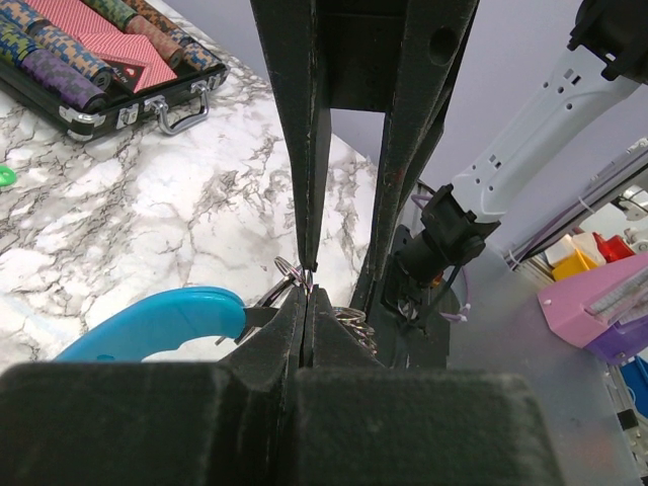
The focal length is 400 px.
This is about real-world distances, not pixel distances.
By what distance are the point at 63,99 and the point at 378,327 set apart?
0.406 meters

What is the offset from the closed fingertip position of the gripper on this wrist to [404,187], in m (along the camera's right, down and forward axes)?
(0.037, -0.042, 0.007)

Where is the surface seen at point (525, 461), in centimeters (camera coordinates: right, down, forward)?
(1.5, 1.6, 2.9)

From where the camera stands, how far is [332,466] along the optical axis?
0.096ft

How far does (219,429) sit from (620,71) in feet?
1.413

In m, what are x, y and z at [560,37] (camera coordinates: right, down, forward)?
(0.364, -0.327, 0.610)

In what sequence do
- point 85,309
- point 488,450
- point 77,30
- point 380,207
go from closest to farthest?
point 488,450 < point 380,207 < point 85,309 < point 77,30

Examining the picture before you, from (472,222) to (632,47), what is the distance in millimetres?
216

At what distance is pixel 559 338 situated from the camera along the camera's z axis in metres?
0.746

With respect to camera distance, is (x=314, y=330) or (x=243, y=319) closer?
(x=314, y=330)

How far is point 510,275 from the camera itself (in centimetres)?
80.4

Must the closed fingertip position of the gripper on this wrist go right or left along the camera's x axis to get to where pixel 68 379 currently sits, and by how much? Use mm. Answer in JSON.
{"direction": "left", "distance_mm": 16}

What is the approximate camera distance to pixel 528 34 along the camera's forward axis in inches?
24.61

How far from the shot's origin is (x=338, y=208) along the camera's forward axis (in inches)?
23.53

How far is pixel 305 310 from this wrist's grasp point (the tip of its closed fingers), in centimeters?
2.9

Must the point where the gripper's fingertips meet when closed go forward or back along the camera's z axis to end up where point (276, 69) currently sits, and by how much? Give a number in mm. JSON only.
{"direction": "back", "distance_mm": 27}

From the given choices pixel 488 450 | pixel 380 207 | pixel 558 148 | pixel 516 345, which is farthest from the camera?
pixel 516 345

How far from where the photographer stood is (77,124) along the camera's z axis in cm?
37.1

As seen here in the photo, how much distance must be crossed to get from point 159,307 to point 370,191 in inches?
22.90

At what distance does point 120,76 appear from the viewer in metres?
0.462

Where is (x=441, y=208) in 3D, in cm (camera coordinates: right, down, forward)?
(14.6, -5.0, 50.3)

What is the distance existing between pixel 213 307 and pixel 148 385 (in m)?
0.108

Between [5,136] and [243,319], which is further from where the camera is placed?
[5,136]

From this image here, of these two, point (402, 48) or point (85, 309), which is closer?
point (402, 48)

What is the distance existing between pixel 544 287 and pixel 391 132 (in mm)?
883

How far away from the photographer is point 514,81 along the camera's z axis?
66.8cm

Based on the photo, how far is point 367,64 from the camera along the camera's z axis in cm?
15.5
